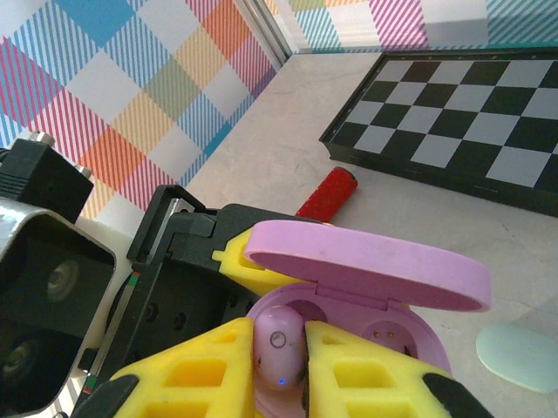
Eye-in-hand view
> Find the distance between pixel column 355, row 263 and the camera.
roughly 7.0 cm
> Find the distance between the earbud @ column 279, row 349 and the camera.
roughly 8.1 cm
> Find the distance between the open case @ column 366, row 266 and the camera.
roughly 7.0 cm
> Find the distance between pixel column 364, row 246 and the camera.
roughly 7.0 cm
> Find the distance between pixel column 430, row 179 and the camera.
roughly 39.1 cm
